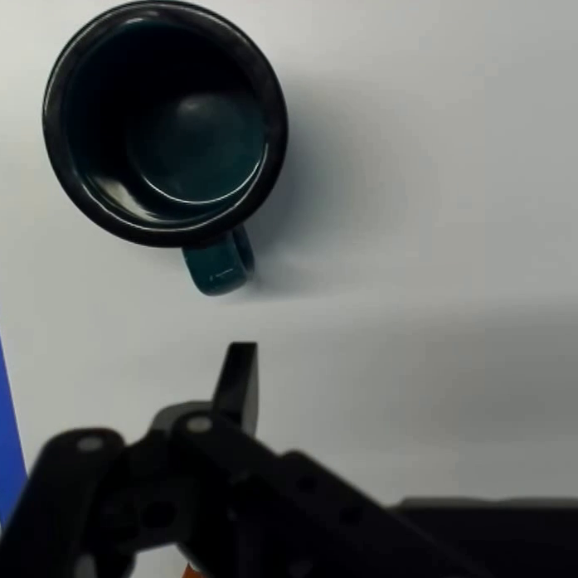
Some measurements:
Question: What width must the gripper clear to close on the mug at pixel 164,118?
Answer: About 10.2 centimeters

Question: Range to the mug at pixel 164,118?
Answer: About 33.1 centimeters

